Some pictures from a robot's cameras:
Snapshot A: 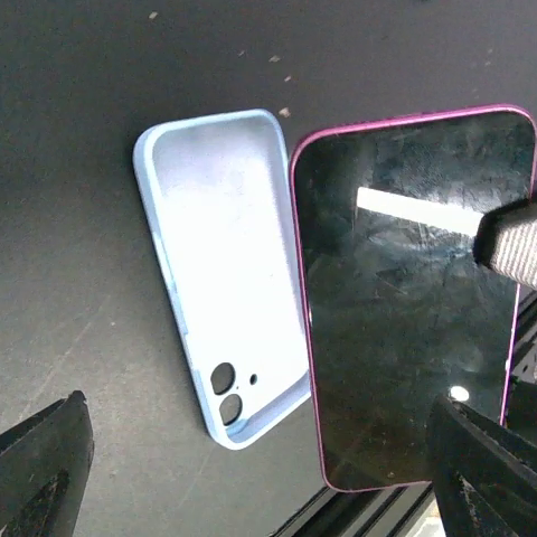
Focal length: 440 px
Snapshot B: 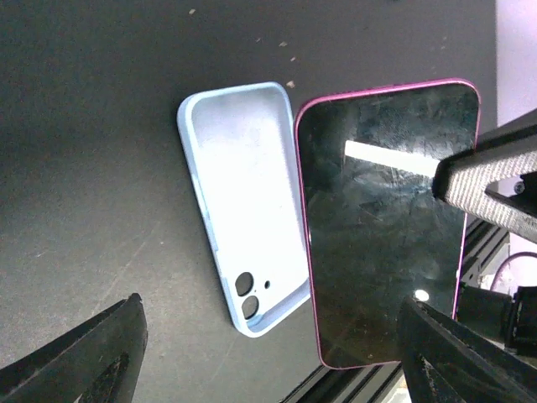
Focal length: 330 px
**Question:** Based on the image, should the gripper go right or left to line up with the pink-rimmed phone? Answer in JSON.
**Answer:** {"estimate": "right"}

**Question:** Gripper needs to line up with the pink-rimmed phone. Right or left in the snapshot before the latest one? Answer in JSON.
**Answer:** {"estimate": "right"}

